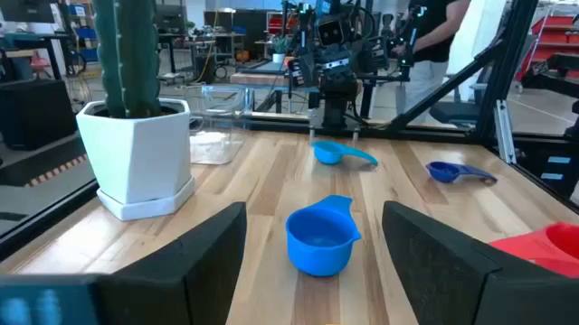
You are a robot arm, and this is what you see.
The real-world width of the blue cup located at (320, 226) is close to 3 in.
The photo places the blue cup located at (320, 226) at a depth of 14 in.
